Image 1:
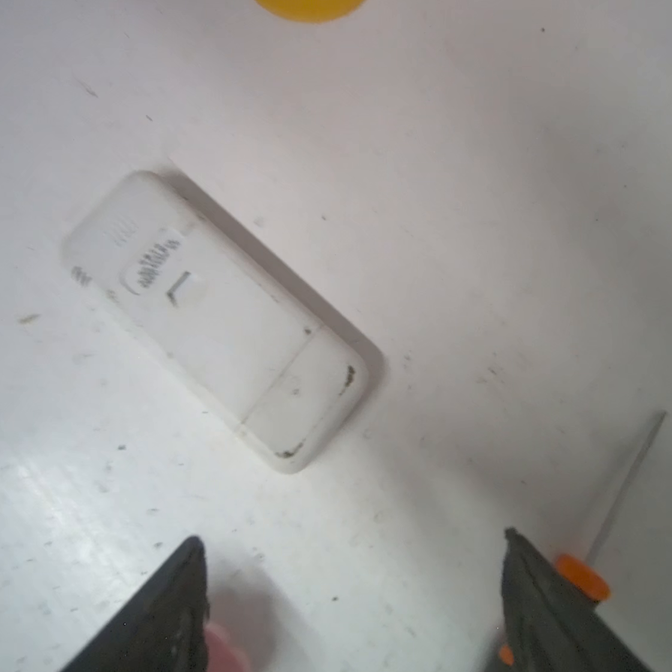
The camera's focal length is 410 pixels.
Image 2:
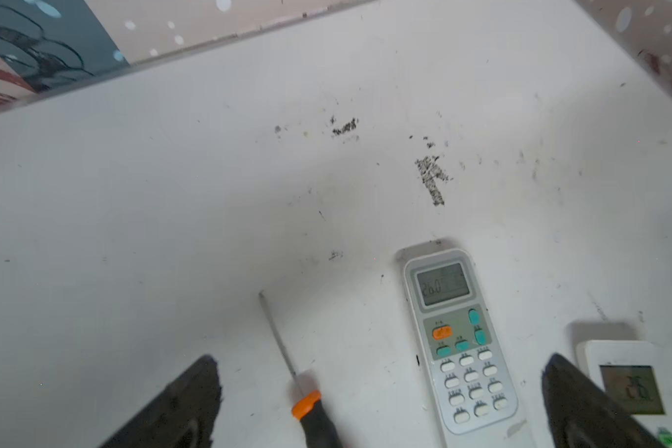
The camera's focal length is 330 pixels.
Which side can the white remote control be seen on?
Right

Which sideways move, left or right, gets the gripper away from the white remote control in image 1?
Right

